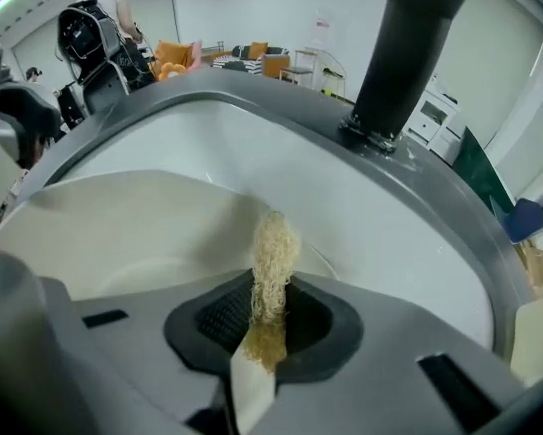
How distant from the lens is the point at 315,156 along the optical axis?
4.73 inches

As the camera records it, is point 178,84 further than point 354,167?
Yes

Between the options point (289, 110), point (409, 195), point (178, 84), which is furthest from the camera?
point (178, 84)

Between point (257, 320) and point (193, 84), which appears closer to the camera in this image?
point (257, 320)

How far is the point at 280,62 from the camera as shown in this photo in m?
1.805

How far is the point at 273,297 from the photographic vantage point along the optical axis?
0.101m

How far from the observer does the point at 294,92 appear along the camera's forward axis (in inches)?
6.02

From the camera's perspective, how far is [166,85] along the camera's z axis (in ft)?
0.584

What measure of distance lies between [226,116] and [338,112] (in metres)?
0.135

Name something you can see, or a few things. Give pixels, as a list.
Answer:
- scrubber (275, 247)

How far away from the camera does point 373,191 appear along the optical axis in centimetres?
10.3

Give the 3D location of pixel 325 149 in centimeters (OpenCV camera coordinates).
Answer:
(4.5, -5.6, 11.3)

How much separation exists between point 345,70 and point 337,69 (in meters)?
0.129

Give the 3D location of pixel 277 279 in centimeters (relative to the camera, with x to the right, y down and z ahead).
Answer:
(0.4, 4.2, 10.0)

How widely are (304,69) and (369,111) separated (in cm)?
252.8

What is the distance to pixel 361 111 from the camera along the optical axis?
9.7 cm

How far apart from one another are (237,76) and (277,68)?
2.884 meters

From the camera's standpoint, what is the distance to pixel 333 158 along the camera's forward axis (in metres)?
0.112
